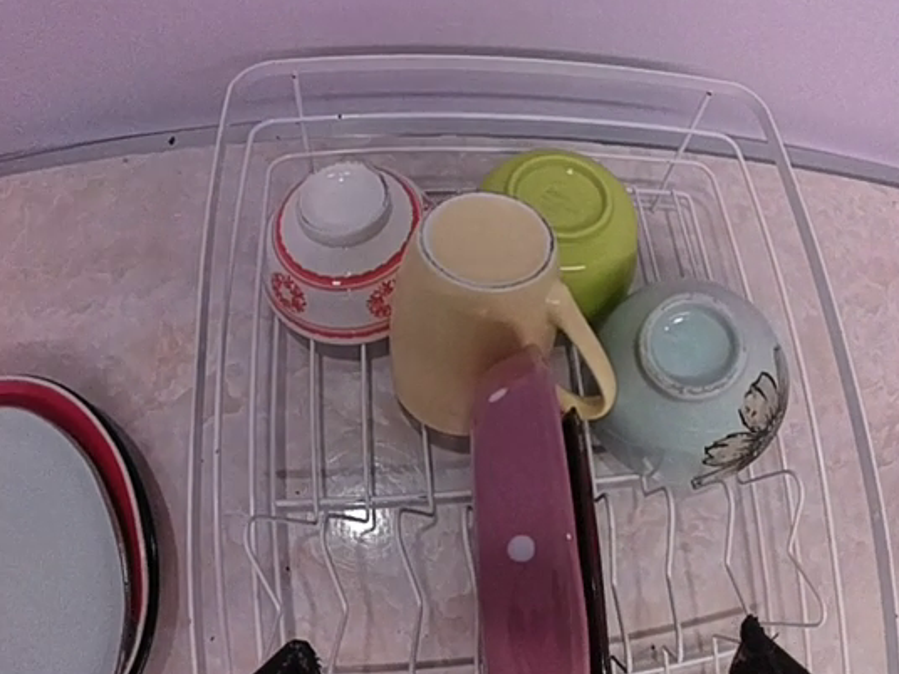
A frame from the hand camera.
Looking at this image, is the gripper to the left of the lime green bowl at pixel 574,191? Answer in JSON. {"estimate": true}
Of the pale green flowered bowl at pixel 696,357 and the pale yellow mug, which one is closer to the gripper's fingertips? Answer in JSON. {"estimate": "pale yellow mug"}
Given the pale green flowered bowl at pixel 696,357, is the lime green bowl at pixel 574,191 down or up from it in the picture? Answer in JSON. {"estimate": "up"}
